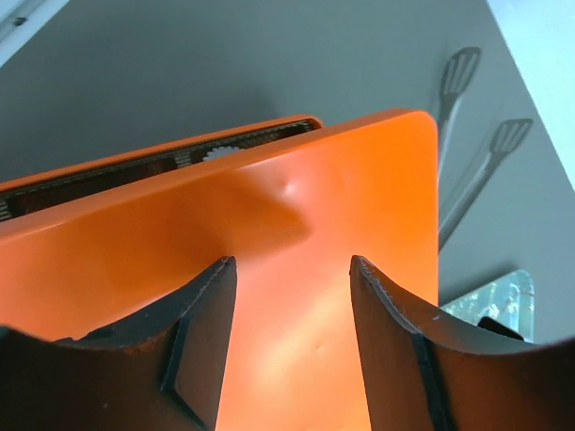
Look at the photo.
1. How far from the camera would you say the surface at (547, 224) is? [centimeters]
58.2
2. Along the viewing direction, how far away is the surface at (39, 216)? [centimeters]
12.2
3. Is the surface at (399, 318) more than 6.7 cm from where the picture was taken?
yes
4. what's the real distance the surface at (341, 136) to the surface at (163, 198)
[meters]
0.077
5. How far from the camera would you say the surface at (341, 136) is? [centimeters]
15.7
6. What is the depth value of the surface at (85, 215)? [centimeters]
12.2
